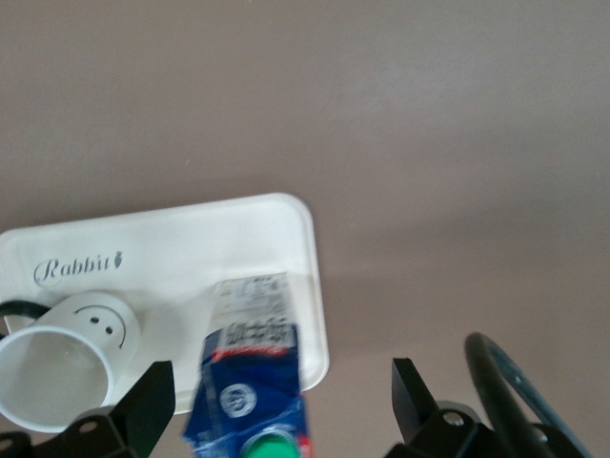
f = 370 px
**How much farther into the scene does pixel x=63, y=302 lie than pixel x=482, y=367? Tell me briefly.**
0.220 meters, approximately.

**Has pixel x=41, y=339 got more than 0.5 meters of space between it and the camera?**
No

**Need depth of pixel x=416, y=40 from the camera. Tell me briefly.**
Estimated at 0.351 meters.

